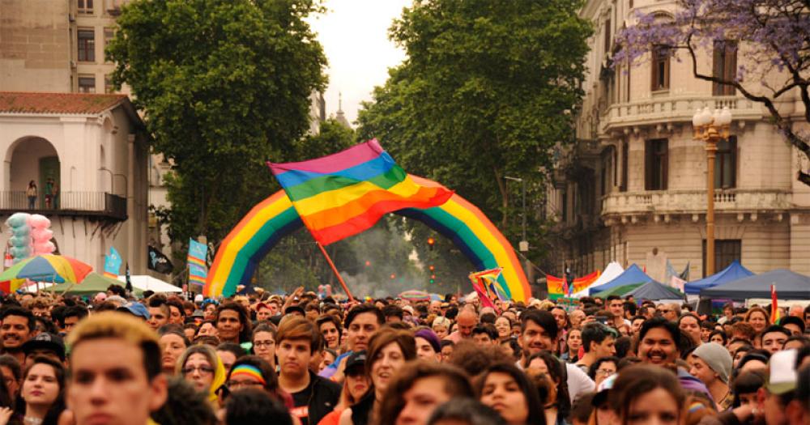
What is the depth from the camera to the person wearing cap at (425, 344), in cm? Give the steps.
Edge pixels: (427, 328), (427, 360)
Physical span across the view ~ 22.9 cm
Span in pixels = 360 - 328 = 32 px
Focal length ~ 1340 px
Depth = focal length * physical span / span in pixels = 1340 * 22.9 / 32 = 958.9 cm
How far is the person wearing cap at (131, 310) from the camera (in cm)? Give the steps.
Edge pixels: (118, 307), (150, 318)
Physical span across the view ~ 37.1 cm
Span in pixels = sqrt((150 - 118)**2 + (318 - 307)**2) = 34 px
Depth = focal length * physical span / span in pixels = 1340 * 37.1 / 34 = 1462.2 cm
